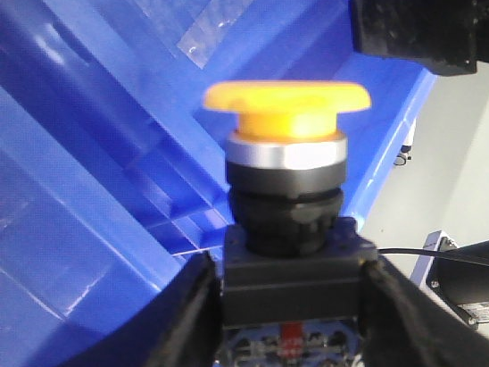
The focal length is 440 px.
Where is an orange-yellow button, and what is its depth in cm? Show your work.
Position in the image: (278, 111)
Edges: (287, 81), (287, 142)
Size in pixels = 142 − 81 = 61 px
Physical size ≈ 1.4 cm
Depth = focal length × physical size / size in pixels = 440 × 1.4 / 61 = 10.1 cm
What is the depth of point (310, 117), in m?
0.099
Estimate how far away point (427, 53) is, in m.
0.176
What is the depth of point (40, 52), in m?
0.186
